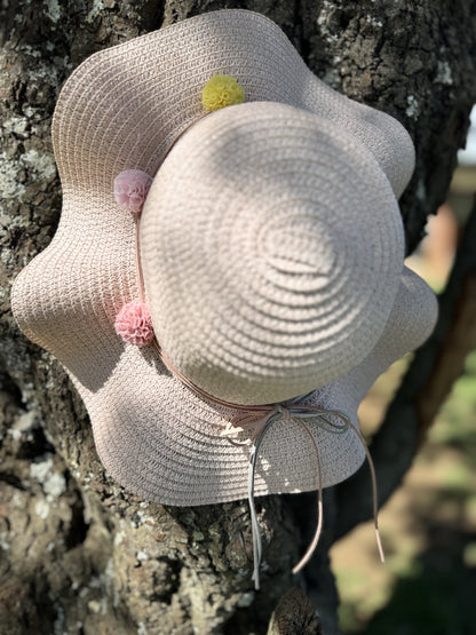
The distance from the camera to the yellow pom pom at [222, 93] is 573 mm.
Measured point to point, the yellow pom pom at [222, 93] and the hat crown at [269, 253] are 125 mm apart.
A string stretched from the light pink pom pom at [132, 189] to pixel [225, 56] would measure 114 mm.
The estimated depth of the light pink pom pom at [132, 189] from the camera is 576 mm.
